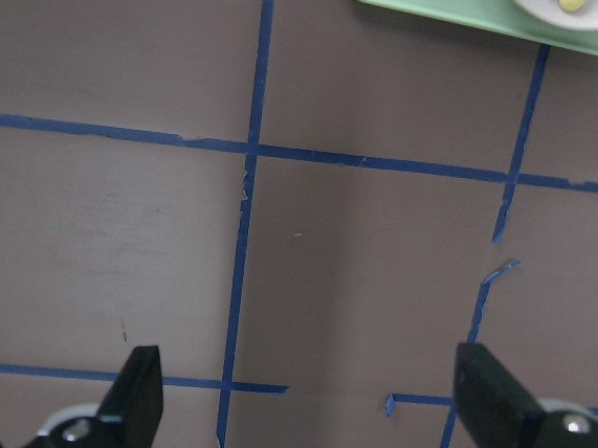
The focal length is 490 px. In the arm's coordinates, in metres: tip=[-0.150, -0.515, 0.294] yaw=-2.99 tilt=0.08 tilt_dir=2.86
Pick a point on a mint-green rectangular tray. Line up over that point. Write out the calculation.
Mint-green rectangular tray: at (487, 9)
Spot straight below the gripper: (268, 205)
Offset right in the image: about 0.186 m
Offset up in the image: about 0.161 m
Image right, in the arm's axes = (cos(yaw), sin(yaw)) = (cos(-2.99), sin(-2.99)) = (-0.989, -0.151)
Image up, in the arm's axes = (-sin(yaw), cos(yaw)) = (0.151, -0.989)
Move = offset right * image right + offset up * image up = 0.186 * (-0.989, -0.151) + 0.161 * (0.151, -0.989) = (-0.160, -0.187) m
New position = tip + move = (-0.150, -0.515) + (-0.160, -0.187) = (-0.310, -0.702) m
Distance to move = sqrt((-0.160)^2 + (-0.187)^2) = 0.246 m
Lined up to begin with (within 0.02 m)? 0.246 >= 0.02, so no
